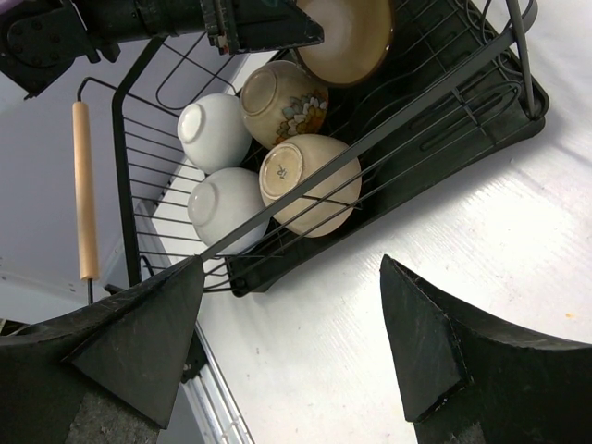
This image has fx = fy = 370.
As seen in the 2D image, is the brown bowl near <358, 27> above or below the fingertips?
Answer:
The brown bowl near <358, 27> appears above the fingertips in the 2D image.
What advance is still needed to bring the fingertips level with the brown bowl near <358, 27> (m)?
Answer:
0.295 m forward.
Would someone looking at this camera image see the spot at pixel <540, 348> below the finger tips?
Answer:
Yes.
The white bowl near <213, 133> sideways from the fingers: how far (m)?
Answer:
0.116 m to the left.
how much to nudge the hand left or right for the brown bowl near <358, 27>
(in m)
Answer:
0.057 m to the right, more or less.
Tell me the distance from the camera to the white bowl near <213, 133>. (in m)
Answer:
It's about 0.479 m away.
